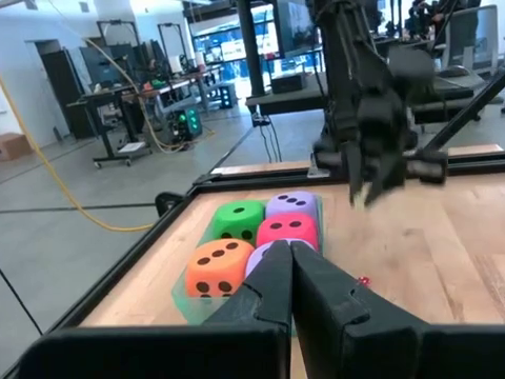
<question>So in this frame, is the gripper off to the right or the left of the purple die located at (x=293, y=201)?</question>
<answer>Left</answer>
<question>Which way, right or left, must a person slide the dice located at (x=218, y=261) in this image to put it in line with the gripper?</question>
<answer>Right</answer>
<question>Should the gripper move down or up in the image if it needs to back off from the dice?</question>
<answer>Up</answer>
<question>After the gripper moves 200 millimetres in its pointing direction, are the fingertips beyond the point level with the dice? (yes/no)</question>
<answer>No</answer>
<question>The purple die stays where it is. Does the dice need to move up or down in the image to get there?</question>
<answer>Up</answer>
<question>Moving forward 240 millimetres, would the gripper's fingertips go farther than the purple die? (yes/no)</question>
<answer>No</answer>
